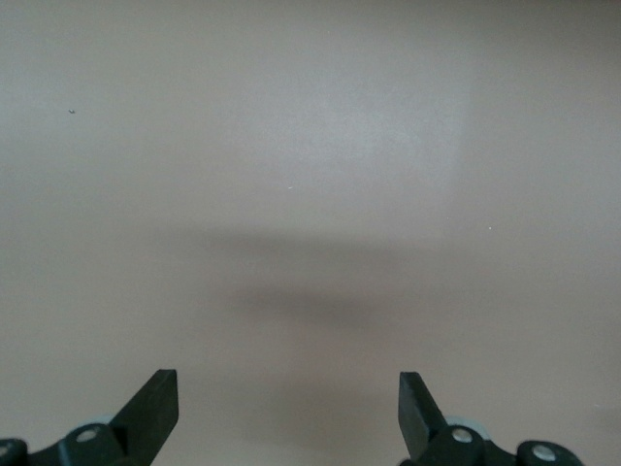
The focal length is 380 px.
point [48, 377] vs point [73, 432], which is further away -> Point [48, 377].
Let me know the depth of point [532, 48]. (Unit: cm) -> 46.6 cm.
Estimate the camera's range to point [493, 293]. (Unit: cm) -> 51.9 cm.
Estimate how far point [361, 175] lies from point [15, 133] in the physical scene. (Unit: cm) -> 47.8 cm.
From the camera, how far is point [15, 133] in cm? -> 51.2 cm.
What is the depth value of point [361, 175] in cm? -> 50.1 cm.
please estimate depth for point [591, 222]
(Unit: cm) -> 49.8 cm.
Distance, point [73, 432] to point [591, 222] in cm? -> 59.3 cm.
